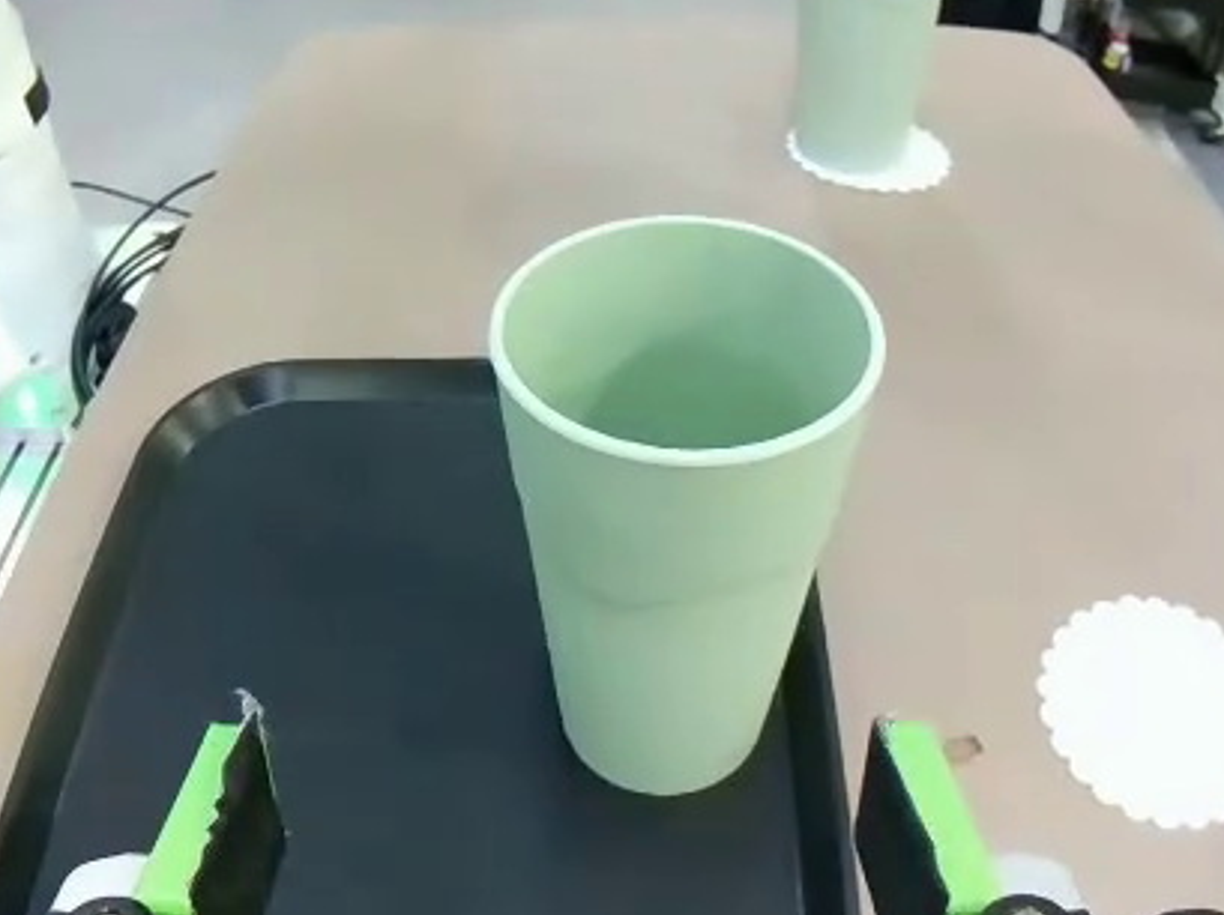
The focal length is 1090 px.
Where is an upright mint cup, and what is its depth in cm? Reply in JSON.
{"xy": [689, 503], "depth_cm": 21.2}
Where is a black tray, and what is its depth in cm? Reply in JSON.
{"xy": [333, 593], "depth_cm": 38.6}
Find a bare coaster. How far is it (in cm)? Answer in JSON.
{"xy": [1159, 713], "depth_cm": 33.1}
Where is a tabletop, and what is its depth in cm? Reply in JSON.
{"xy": [483, 142], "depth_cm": 62.5}
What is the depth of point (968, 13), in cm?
263.8
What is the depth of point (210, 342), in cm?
50.0
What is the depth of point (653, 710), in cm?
28.0
